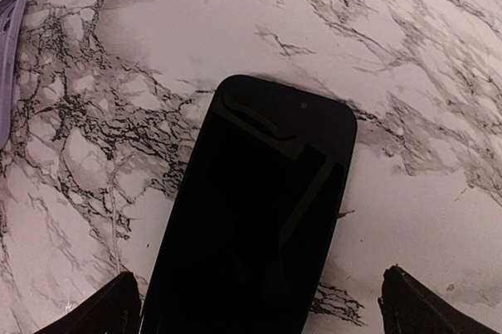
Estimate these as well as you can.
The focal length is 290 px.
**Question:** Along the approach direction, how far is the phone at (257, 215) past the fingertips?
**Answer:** 3.5 cm

